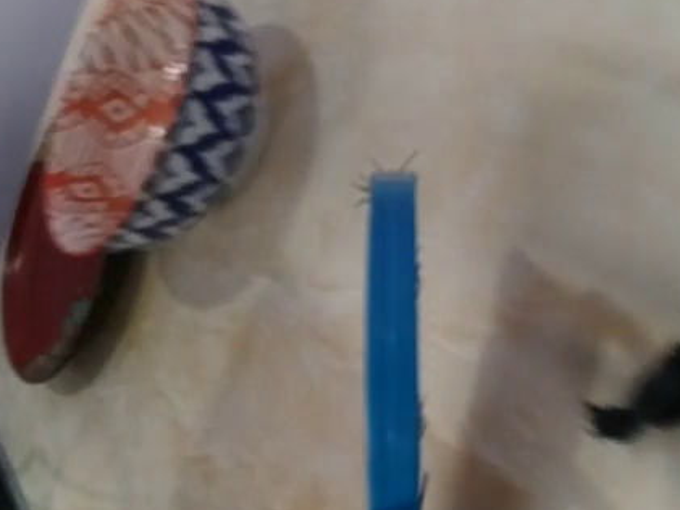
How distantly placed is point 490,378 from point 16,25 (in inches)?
18.81

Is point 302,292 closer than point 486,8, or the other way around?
point 486,8

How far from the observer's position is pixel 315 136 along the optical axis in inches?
11.43

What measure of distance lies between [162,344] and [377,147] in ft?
0.461

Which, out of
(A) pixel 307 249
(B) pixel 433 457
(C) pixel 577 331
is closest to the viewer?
(C) pixel 577 331

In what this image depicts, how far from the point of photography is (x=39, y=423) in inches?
17.34

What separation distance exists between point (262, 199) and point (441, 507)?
141 mm

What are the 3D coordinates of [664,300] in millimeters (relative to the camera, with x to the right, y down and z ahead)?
(72, 11, 176)

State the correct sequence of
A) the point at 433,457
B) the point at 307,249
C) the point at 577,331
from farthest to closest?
1. the point at 307,249
2. the point at 433,457
3. the point at 577,331

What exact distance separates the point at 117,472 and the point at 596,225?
253 millimetres

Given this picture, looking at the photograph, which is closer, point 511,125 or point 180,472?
point 511,125

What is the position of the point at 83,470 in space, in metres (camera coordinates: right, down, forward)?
(-0.124, 0.104, 0.385)

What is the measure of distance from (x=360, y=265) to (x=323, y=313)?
0.85 inches

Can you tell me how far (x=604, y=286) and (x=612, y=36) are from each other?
0.214 ft

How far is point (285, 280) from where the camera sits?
0.287 meters

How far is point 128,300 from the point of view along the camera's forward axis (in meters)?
0.380

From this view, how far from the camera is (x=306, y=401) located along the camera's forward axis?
0.265 m

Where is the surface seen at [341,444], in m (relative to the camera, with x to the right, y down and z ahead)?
(0.000, 0.058, 0.248)

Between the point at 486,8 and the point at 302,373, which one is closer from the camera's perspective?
the point at 486,8

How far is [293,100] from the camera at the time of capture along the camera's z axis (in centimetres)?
30.7

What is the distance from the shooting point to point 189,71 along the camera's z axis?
25.6 cm

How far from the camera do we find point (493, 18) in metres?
0.235

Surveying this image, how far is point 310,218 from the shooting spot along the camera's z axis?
28.3 cm
